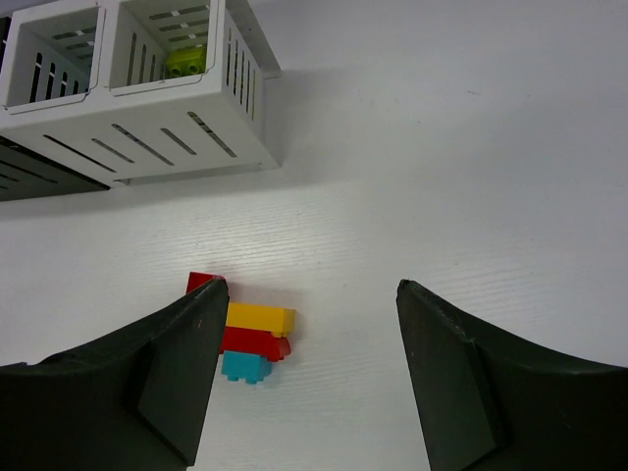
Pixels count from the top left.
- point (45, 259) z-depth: 40.9 cm
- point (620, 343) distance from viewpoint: 27.6 cm
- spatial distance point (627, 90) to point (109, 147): 42.9 cm
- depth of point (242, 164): 37.7 cm
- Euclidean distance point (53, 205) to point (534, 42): 50.8 cm
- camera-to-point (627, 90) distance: 31.2 cm
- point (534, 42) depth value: 33.8 cm
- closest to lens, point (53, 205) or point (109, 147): point (109, 147)
